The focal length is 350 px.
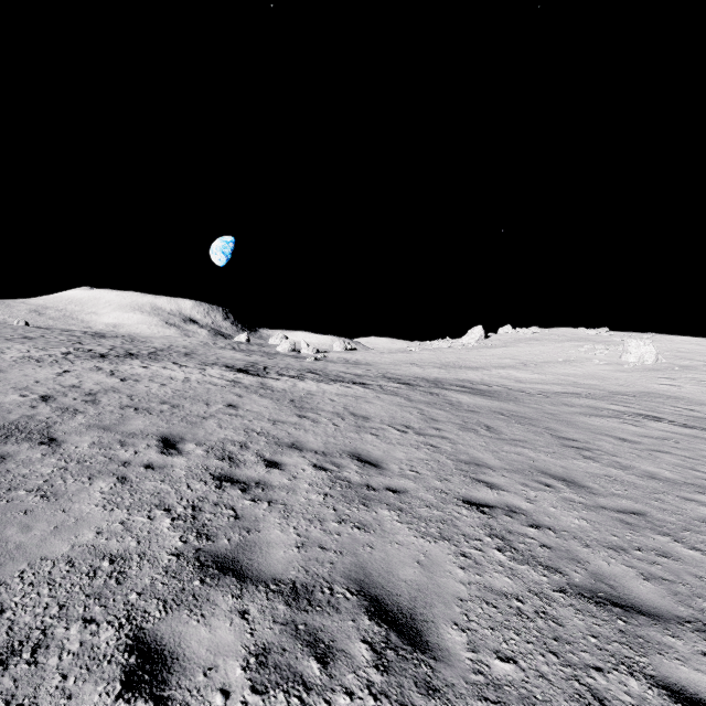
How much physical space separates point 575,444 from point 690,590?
6.81 meters

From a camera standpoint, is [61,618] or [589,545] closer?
[61,618]

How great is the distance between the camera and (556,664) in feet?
9.46

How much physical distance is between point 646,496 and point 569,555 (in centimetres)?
374

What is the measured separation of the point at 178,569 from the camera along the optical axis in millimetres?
3514

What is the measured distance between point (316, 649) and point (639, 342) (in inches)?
1673

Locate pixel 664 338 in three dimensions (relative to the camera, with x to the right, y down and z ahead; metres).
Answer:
(37.82, -1.81, 42.84)

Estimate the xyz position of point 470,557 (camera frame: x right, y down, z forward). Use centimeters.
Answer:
(142, 247, 426)

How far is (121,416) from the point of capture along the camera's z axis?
28.6 feet

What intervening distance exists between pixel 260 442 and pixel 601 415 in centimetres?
1504

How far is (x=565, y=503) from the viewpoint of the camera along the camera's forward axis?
616cm

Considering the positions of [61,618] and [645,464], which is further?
[645,464]

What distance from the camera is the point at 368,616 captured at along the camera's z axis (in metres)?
3.19

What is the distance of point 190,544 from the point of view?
12.9 feet

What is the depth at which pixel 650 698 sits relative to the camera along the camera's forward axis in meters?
2.67

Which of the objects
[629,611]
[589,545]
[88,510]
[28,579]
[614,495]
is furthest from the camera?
[614,495]

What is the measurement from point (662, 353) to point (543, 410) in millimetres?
31635

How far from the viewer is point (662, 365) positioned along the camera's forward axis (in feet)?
106

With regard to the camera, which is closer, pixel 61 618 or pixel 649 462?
pixel 61 618

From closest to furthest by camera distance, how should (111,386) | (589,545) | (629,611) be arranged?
(629,611) → (589,545) → (111,386)

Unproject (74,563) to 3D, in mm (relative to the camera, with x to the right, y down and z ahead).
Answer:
(-2714, 2048, 3439)

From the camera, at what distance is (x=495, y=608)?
3451 mm

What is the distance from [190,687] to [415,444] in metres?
7.09
